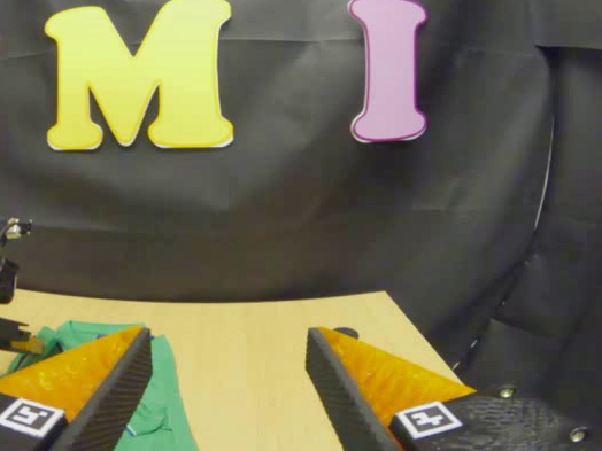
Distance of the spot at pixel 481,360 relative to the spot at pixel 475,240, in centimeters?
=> Just about 42.9 centimeters.
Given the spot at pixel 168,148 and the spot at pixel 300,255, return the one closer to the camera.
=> The spot at pixel 168,148 is nearer.
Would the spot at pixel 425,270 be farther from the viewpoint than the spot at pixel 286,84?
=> Yes
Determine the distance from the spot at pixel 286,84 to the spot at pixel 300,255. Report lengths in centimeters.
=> approx 36.3 centimeters
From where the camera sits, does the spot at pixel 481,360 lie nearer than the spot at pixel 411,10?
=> No
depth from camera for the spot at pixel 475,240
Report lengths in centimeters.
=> It's about 78.0 centimeters away.
